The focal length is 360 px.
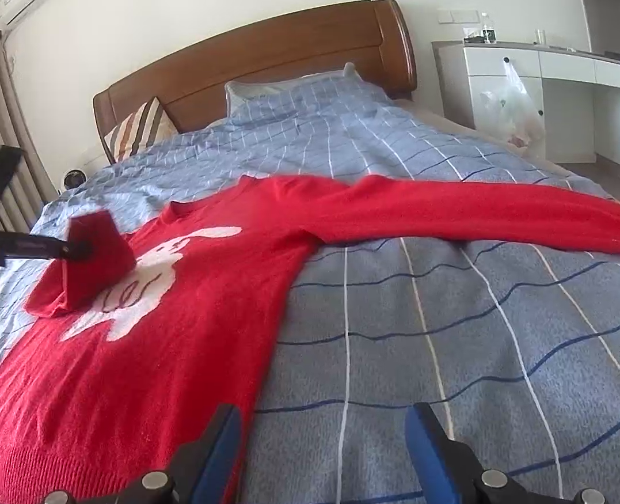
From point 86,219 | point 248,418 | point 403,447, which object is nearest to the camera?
point 403,447

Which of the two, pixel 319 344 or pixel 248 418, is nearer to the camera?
pixel 248 418

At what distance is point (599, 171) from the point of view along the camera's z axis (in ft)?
5.67

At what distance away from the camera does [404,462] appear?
0.12 m

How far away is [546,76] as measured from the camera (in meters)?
1.27

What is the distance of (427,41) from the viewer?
5.438 feet

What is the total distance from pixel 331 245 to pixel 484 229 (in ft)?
0.42

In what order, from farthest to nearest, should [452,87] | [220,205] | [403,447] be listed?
[452,87]
[220,205]
[403,447]

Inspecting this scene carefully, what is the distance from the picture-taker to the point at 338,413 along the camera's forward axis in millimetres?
145

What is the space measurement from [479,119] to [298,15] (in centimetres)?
102.7

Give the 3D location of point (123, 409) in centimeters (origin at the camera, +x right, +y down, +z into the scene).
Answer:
(-11.1, 8.7, 17.2)

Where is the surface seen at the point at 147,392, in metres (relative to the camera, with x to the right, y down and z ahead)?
(-0.099, 0.079, 0.183)

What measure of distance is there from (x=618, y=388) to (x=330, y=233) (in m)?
0.25

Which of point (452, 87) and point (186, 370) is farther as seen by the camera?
point (452, 87)

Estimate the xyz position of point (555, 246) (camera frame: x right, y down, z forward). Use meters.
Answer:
(0.171, -0.012, 0.206)

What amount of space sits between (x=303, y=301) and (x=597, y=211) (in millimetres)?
251

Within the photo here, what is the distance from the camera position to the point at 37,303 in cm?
35.7

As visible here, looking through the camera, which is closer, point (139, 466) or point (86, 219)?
point (139, 466)

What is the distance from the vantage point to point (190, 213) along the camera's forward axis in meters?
0.51

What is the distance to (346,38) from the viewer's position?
1.58 m

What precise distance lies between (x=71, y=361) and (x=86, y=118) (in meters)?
2.28

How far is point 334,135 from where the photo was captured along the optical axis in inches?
32.61

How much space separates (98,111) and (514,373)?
2324mm
